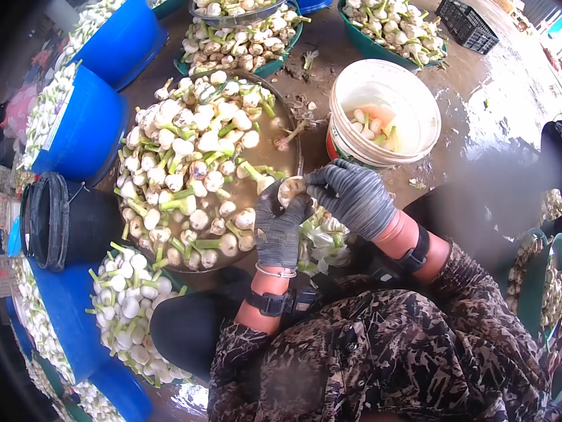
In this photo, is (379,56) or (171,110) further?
(379,56)

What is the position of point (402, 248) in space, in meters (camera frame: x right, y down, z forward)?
(0.164, 0.051, 0.256)

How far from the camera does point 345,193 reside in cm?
26.3

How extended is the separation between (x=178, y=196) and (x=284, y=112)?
1.164 feet

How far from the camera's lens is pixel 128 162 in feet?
1.61

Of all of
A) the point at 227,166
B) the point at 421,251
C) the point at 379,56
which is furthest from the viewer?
the point at 379,56

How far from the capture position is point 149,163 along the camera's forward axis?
0.49m

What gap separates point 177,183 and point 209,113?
193 millimetres

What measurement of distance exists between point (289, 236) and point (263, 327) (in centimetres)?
14.3

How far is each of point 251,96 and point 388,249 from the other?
510 mm

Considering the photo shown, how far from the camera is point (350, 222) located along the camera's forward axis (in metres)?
0.27

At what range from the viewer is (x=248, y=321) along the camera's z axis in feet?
0.94

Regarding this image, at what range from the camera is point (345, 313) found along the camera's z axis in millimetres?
249

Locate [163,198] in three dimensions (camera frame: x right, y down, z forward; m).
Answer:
(-0.309, -0.033, 0.504)

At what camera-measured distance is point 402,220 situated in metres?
0.27

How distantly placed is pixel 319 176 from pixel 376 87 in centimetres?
47.4

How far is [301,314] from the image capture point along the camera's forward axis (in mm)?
312

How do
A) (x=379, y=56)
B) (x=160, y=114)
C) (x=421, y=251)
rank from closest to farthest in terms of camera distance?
(x=421, y=251)
(x=160, y=114)
(x=379, y=56)

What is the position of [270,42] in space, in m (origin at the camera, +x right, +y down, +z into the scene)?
(-0.054, -0.600, 0.596)

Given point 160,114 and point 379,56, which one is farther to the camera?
point 379,56

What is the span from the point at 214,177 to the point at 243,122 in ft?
0.56

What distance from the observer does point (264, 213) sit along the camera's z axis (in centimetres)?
33.1

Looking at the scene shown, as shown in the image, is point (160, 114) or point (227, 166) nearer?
point (160, 114)
